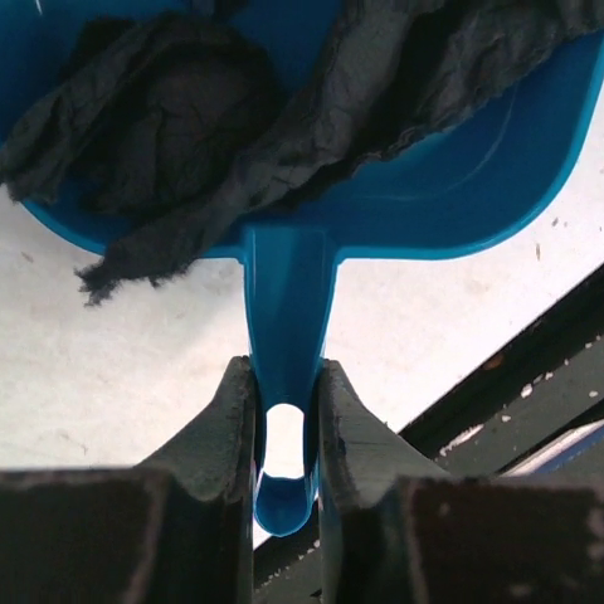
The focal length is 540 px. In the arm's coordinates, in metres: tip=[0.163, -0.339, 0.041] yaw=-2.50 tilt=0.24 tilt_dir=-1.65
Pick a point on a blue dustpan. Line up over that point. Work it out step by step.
Blue dustpan: pixel (430, 206)
Where the gripper would land: (281, 300)
Offset right in the picture: about 0.032 m
Offset up in the picture: about 0.046 m
Picture right, in the arm's axes = (cos(yaw), sin(yaw)) = (cos(-2.50), sin(-2.50)) = (-0.801, -0.598)
Picture up, in the arm's axes = (-sin(yaw), cos(yaw)) = (0.598, -0.801)
Move = offset right * picture right + offset up * picture up = 0.032 * (-0.801, -0.598) + 0.046 * (0.598, -0.801) = (0.002, -0.056) m
New position = tip + move = (0.163, -0.339) + (0.002, -0.056) = (0.165, -0.395) m
Length of the move = sqrt(0.002^2 + (-0.056)^2) = 0.056 m
Lined up before the move (within 0.02 m)? 0.056 >= 0.02, so no
